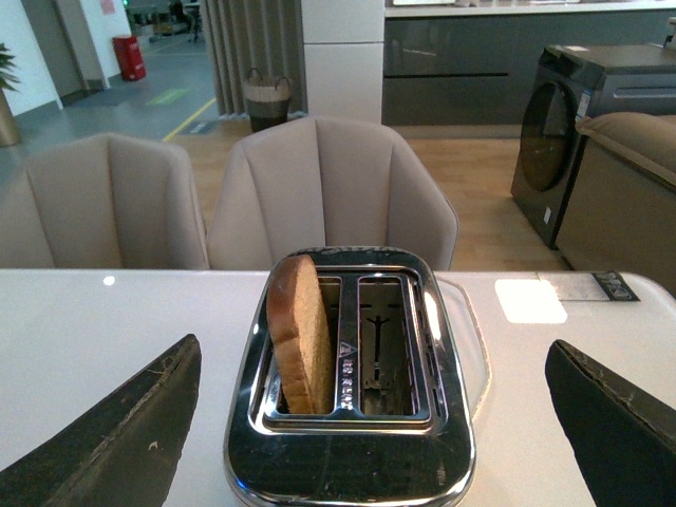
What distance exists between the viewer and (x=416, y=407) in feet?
0.870

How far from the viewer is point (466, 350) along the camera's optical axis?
1.816 ft

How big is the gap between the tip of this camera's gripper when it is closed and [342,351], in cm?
20.3

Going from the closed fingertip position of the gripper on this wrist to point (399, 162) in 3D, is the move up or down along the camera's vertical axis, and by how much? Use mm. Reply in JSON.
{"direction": "up", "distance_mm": 221}

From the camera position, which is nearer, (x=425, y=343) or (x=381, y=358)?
(x=425, y=343)

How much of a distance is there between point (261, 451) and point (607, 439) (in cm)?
19.7

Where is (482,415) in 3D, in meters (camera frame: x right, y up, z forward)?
(0.162, -0.177, 0.470)

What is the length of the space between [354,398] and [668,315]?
0.581m

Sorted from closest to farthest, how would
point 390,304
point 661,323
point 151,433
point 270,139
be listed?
point 151,433, point 390,304, point 661,323, point 270,139

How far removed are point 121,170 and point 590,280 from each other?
2.870 feet

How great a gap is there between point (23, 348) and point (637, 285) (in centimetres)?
92.1

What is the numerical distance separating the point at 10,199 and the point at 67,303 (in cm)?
30.7

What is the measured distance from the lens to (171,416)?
3.31 inches

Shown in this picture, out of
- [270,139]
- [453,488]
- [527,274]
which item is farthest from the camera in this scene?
[270,139]

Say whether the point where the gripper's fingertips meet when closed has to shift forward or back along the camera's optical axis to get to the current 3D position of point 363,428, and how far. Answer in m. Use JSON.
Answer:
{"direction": "forward", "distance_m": 0.147}

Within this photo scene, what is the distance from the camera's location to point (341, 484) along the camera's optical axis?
22.1 cm

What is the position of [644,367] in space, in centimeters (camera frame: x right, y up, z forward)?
(39.0, -13.9, 53.0)

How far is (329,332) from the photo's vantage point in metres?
0.378

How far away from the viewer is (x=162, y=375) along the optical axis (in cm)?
8.2

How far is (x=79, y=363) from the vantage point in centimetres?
55.7

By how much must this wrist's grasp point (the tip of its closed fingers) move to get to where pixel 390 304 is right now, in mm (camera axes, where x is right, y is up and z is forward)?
(40, -20, 286)

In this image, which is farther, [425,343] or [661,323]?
[661,323]

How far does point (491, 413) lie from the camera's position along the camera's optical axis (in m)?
0.471

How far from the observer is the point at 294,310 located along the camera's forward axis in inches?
10.75

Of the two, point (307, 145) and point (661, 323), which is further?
point (307, 145)

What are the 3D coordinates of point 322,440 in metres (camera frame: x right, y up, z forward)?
(-0.009, -0.105, 0.240)

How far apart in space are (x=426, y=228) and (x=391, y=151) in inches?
6.91
